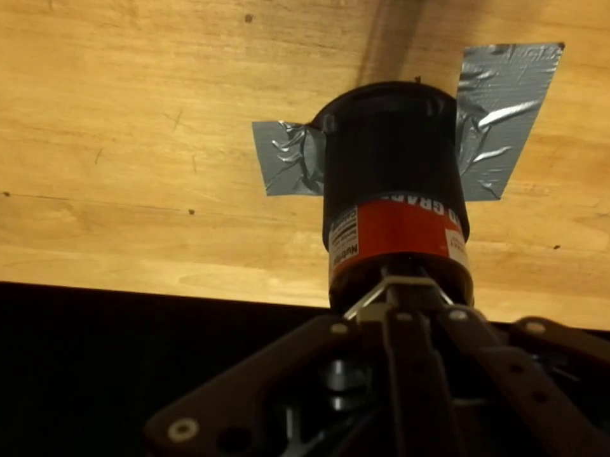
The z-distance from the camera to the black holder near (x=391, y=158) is 9 in.
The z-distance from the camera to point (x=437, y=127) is 10 in.
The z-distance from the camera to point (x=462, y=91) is 10 in.
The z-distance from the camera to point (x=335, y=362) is 4 in.
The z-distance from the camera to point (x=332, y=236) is 9 in.
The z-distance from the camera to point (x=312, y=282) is 17 in.
